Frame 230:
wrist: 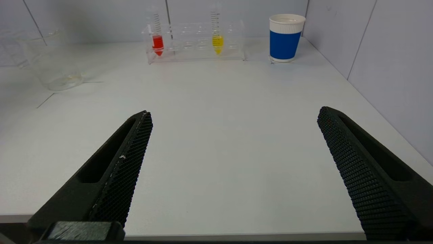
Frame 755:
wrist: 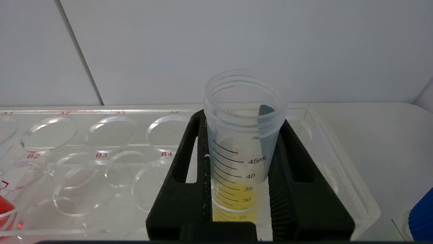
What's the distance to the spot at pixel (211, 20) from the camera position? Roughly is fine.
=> 21 centimeters.
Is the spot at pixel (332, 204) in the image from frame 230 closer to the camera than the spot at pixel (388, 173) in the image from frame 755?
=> No.
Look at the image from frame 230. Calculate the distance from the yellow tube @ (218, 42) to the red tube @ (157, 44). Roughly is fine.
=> 14 centimeters.
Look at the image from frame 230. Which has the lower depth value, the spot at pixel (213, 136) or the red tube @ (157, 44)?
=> The spot at pixel (213, 136).
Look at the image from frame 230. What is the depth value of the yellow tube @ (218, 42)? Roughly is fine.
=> 52 centimeters.
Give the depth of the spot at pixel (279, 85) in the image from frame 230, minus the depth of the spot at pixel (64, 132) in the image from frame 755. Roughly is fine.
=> 21 centimeters.
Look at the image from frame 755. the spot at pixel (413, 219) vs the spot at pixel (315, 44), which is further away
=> The spot at pixel (315, 44).
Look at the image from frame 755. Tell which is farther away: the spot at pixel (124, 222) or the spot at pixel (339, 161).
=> The spot at pixel (339, 161).
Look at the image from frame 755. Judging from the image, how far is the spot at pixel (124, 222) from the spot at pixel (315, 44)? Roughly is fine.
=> 24 centimeters.
